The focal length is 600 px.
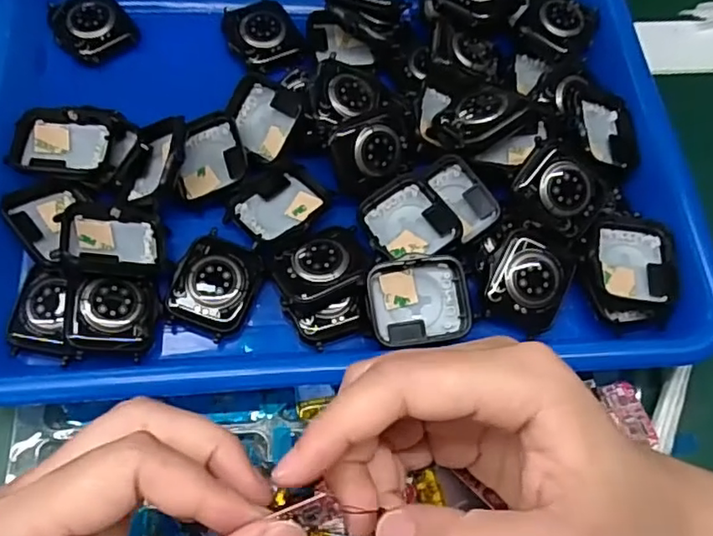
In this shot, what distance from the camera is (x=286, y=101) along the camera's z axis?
287mm

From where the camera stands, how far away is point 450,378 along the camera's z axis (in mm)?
164

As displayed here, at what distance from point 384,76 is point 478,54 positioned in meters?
0.050

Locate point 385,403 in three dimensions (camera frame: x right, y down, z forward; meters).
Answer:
(0.008, 0.037, 0.162)

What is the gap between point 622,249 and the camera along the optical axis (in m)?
0.286

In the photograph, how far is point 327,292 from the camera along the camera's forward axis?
256 millimetres

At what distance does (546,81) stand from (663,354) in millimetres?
143

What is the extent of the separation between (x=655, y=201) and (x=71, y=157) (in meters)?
0.278

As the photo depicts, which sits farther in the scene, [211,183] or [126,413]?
[211,183]

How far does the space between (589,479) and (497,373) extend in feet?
0.124

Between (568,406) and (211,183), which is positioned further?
(211,183)

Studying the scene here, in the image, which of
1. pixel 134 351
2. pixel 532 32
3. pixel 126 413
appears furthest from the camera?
pixel 532 32

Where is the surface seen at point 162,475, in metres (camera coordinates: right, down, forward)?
(-0.051, 0.054, 0.152)

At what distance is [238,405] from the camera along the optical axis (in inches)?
10.41

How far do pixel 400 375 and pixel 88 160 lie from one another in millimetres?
189

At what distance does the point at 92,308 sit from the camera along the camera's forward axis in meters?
0.238

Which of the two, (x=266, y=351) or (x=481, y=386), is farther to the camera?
(x=266, y=351)

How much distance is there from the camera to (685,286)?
0.277 meters

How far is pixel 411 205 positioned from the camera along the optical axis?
0.284 meters

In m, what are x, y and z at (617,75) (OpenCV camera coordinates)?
(0.138, -0.102, 0.326)

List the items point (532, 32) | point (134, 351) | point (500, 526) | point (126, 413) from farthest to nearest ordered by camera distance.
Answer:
point (532, 32) > point (134, 351) > point (126, 413) > point (500, 526)

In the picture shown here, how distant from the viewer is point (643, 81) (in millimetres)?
317

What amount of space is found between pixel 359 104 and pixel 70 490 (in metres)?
0.208
